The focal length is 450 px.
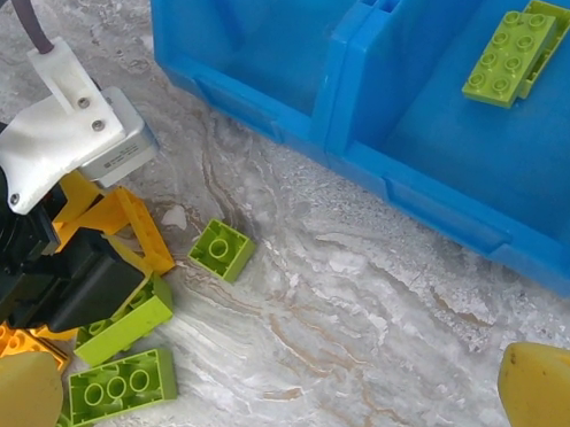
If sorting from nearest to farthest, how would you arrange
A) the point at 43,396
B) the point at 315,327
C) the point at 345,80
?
the point at 43,396
the point at 345,80
the point at 315,327

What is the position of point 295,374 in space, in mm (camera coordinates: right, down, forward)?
(7, 101, 283)

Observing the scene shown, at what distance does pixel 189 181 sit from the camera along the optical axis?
0.348 m

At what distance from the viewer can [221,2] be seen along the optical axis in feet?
1.102

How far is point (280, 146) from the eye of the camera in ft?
1.122

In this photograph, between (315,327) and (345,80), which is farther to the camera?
(315,327)

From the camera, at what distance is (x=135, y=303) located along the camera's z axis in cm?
29.2

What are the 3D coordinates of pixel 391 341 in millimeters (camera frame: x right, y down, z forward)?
(65, 78, 278)

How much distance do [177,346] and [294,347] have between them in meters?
0.081

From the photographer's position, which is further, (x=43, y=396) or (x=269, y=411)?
(x=269, y=411)

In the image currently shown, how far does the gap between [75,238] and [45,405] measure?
0.543 ft

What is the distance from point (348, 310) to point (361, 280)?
21 millimetres

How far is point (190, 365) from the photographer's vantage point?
11.78 inches

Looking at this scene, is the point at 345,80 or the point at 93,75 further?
the point at 93,75

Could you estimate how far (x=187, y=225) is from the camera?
1.101 feet

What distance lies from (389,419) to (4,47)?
49.7cm

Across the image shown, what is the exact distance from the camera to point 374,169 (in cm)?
26.0

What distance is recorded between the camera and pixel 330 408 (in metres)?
0.273

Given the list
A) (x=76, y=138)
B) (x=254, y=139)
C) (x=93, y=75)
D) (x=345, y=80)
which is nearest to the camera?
(x=76, y=138)

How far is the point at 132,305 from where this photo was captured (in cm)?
29.1

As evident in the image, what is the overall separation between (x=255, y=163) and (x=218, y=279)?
0.091 metres

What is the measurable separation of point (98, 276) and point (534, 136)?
0.286 metres

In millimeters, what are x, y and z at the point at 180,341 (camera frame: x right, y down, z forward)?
(-71, 87, 306)
